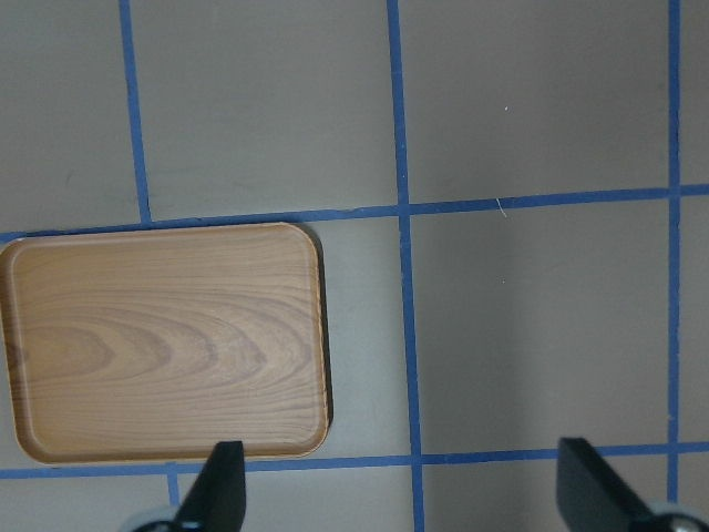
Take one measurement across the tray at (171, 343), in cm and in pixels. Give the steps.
Actual size ≈ 31.2 cm
Edges: (7, 355), (322, 337)
Size in the image = √((322 − 7)² + (355 − 337)²) = 316 px
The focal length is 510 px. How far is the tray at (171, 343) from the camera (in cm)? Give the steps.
Depth = focal length × actual size / size in the image = 510 × 31.2 / 316 = 50.4 cm
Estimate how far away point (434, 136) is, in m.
0.47
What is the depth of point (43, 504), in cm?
52.2
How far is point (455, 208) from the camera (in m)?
0.47
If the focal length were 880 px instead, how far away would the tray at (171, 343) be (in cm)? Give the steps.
Depth = focal length × actual size / size in the image = 880 × 31.2 / 316 = 86.9 cm
